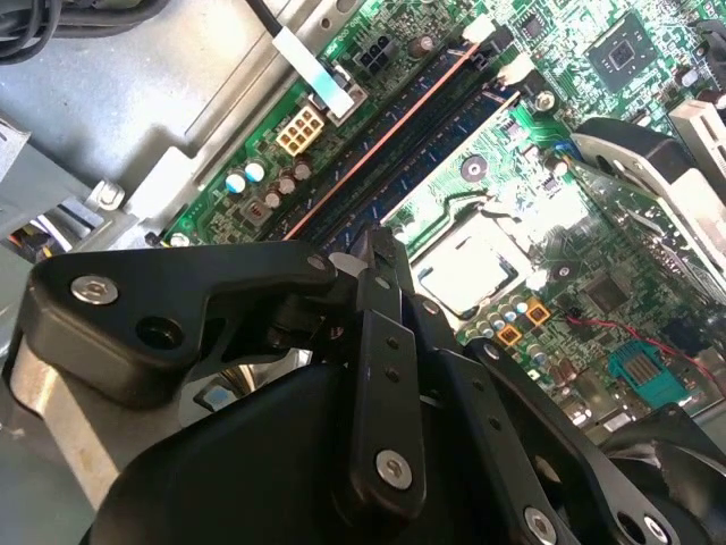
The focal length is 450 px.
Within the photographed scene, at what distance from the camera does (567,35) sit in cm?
17.6

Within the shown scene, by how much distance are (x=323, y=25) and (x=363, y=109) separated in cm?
3.6

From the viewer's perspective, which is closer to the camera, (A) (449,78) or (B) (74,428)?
(B) (74,428)

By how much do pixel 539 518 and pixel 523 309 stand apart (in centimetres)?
17.6

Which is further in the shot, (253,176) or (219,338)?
(253,176)

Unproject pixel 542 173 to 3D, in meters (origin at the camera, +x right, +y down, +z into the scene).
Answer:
(0.082, -0.045, 0.203)

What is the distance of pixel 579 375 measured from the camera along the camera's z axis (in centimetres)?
26.2

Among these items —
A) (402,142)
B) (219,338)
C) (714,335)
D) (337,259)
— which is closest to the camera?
(219,338)

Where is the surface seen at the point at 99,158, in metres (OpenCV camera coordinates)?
(-0.121, -0.052, 0.206)

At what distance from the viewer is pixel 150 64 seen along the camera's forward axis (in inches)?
7.44

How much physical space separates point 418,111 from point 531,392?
0.386 ft

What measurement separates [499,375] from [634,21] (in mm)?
158

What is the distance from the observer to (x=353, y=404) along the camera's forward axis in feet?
0.238

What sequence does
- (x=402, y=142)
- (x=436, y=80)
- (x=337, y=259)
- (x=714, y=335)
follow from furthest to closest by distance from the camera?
(x=714, y=335) → (x=402, y=142) → (x=436, y=80) → (x=337, y=259)

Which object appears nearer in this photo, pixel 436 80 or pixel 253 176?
pixel 436 80

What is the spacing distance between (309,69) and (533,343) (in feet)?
0.604

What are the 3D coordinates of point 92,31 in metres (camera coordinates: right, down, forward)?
(-0.106, -0.095, 0.175)

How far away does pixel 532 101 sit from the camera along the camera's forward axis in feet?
0.614

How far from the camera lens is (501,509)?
65 millimetres

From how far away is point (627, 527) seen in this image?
0.261 ft

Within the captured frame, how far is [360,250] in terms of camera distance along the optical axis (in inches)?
5.73

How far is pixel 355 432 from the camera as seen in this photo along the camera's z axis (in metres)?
0.066

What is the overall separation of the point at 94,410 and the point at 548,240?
0.206 meters
